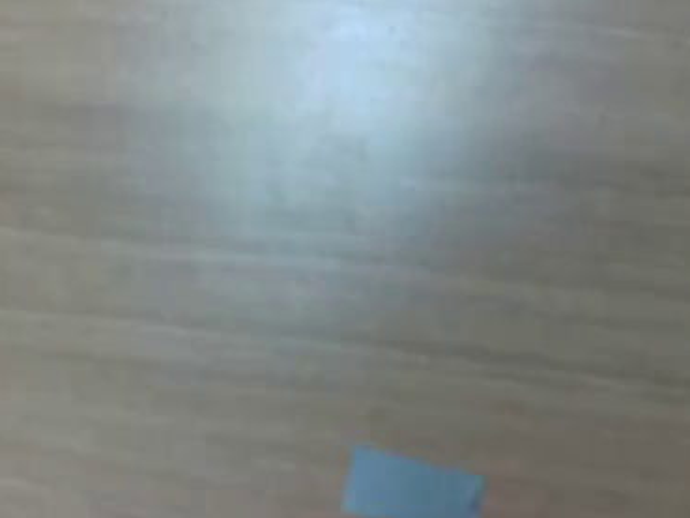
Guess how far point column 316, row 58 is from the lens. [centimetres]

Roughly 29.3 cm from the viewpoint.

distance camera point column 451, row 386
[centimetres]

Estimated at 28.5 cm.

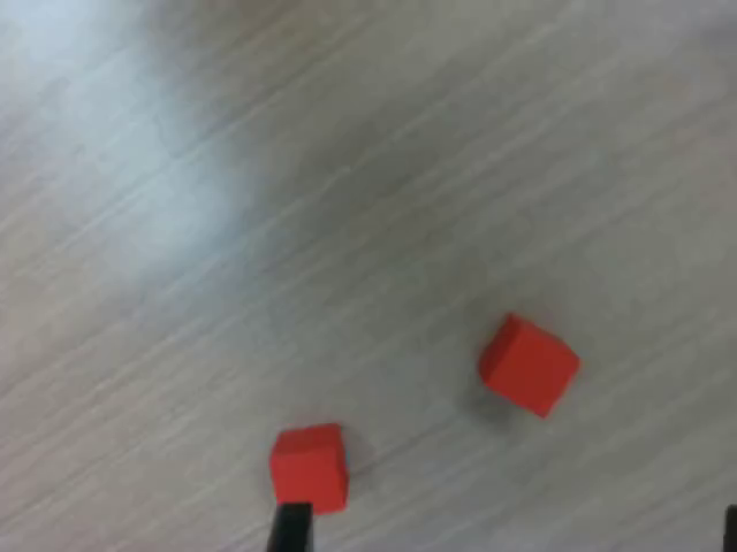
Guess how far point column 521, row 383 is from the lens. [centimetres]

Roughly 25.4 cm from the viewpoint.

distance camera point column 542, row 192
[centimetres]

Estimated at 26.8 cm.

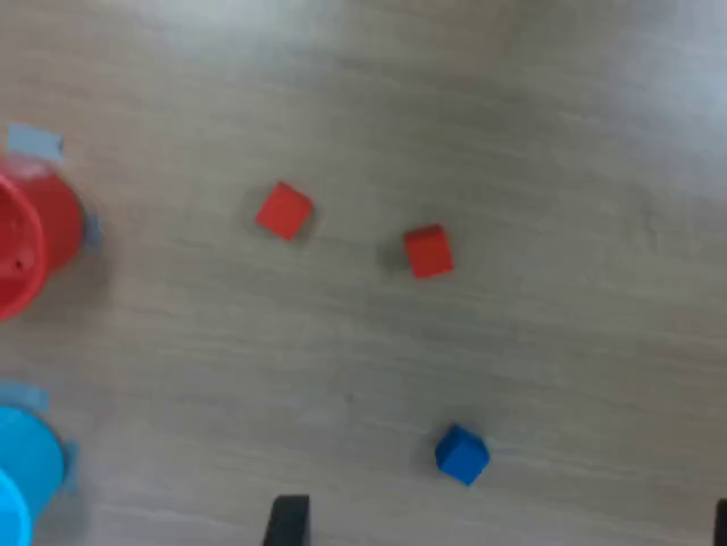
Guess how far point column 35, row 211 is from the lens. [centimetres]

Roughly 37.1 cm from the viewpoint.

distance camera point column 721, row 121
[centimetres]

Estimated at 42.7 cm.

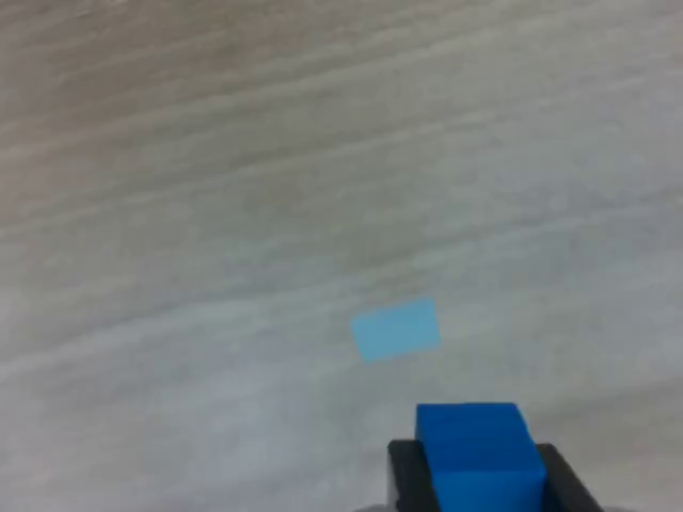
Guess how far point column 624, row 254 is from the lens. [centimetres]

Roughly 20.7 cm from the viewpoint.

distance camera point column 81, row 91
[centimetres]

Estimated at 17.0 cm.

